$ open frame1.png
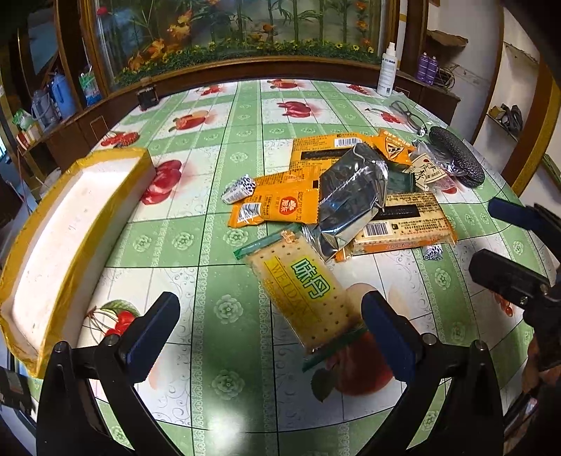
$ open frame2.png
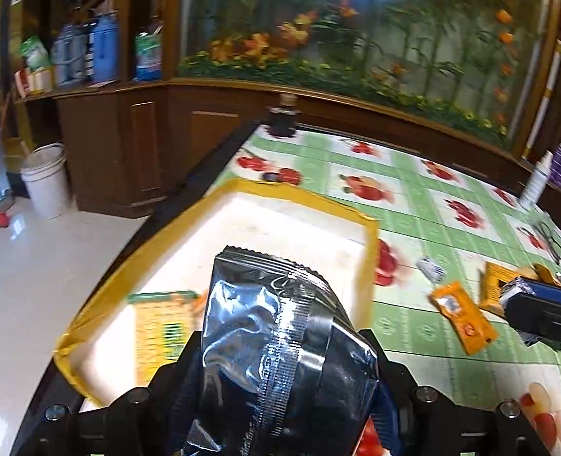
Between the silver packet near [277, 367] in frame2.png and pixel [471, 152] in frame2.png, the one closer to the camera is the silver packet near [277, 367] in frame2.png.
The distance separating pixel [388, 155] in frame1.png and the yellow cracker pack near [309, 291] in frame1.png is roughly 189 mm.
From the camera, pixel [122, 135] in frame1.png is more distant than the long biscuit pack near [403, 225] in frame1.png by 203 mm.
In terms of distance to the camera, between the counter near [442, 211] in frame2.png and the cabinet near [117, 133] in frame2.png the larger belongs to the cabinet.
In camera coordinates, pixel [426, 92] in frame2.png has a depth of 1208 mm.
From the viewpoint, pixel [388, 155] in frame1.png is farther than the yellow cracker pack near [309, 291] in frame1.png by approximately 75 mm.
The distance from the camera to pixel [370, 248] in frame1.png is 171 mm.
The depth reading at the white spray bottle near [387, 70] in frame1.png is 402 mm.
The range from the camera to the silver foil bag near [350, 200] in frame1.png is 165 mm.
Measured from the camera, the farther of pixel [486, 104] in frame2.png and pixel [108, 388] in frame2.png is pixel [486, 104] in frame2.png.
